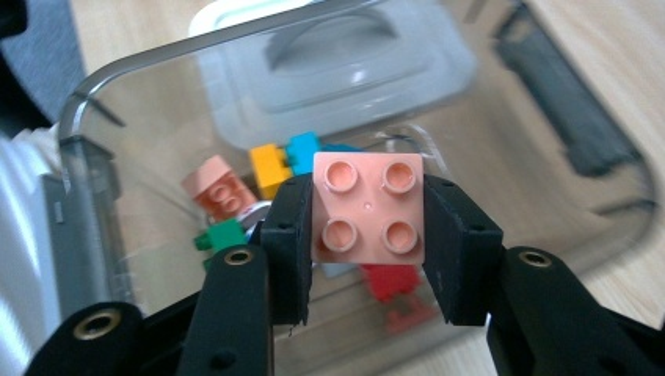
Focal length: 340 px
Pixel column 568, row 121 or the square pink four-stud brick at column 369, row 207: which one is farther away from the camera? Answer in a sentence.
=> For pixel column 568, row 121 versus the square pink four-stud brick at column 369, row 207, the deeper object is pixel column 568, row 121.
Pixel column 157, row 359 or pixel column 63, row 68: which one is farther away from the camera? Answer in a sentence.
=> For pixel column 157, row 359 versus pixel column 63, row 68, the deeper object is pixel column 63, row 68.
Pixel column 55, row 265 or pixel column 170, row 237: which one is farther away from the camera? Answer in a sentence.
=> For pixel column 55, row 265 versus pixel column 170, row 237, the deeper object is pixel column 170, row 237.
Pixel column 327, row 66 or pixel column 44, row 281: which one is farther away from the camera? Answer in a sentence.
=> For pixel column 327, row 66 versus pixel column 44, row 281, the deeper object is pixel column 327, row 66.
If you stretched a string from pixel column 170, row 237 straight to the square pink four-stud brick at column 369, row 207, how long would it be in cm? Answer in a sentence.
=> The estimated distance from the square pink four-stud brick at column 369, row 207 to pixel column 170, row 237 is 20.1 centimeters.
Next, the distance between pixel column 157, row 359 and pixel column 55, row 265. (Unit: cm) Answer in a sentence.
=> distance from pixel column 157, row 359 to pixel column 55, row 265 is roughly 11.5 centimeters
Compute the norm of the vector from pixel column 44, row 281 to pixel column 568, row 121. (Unit: cm) Answer in a sentence.
=> As the crow flies, pixel column 44, row 281 to pixel column 568, row 121 is 25.0 centimeters.
